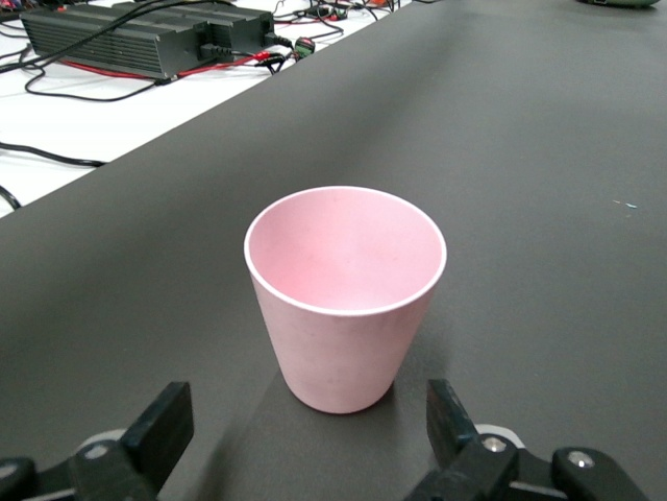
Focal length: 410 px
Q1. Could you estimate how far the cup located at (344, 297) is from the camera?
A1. 21.0 cm

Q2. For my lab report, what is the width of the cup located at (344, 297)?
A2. 6.9 cm

